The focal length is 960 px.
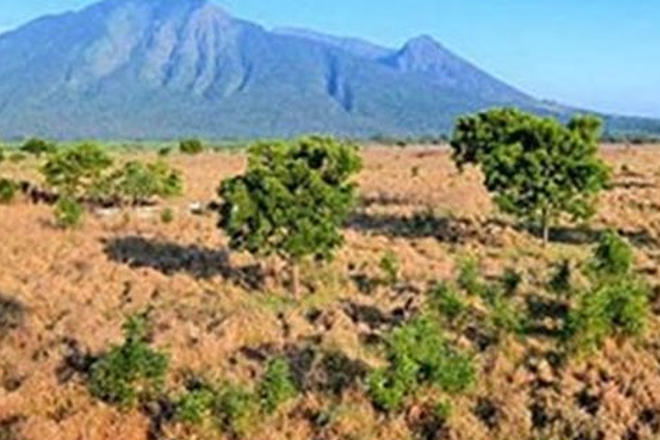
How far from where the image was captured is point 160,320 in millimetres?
22265

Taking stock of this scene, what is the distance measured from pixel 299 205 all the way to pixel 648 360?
1158 cm

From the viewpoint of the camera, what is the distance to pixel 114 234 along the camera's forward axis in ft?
128

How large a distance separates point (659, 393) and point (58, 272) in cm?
2004

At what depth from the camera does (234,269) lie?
3058cm

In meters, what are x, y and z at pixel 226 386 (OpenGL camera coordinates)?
(-1.73, -2.78, -16.12)

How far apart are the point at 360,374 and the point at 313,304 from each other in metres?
7.08

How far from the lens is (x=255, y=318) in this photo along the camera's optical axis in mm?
22158

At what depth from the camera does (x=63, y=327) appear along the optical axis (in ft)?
71.6

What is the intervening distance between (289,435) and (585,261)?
17866 millimetres

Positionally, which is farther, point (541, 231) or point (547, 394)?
point (541, 231)

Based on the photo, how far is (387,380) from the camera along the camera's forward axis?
15.7 meters

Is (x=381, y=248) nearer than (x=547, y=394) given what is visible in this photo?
No

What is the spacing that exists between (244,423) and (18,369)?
555cm

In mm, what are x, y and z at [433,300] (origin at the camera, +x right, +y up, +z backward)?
(2395, -1862, -21958)

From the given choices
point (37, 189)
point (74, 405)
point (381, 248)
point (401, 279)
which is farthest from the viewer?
point (37, 189)

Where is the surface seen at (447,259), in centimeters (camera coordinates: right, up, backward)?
(387, -131, -3125)

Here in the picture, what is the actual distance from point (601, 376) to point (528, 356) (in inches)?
67.9

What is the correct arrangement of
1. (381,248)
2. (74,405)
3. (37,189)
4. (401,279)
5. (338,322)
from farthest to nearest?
(37,189) > (381,248) > (401,279) > (338,322) > (74,405)

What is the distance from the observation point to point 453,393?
630 inches

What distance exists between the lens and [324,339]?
19.8m

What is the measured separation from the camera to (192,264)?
104 ft

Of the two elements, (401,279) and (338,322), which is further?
(401,279)
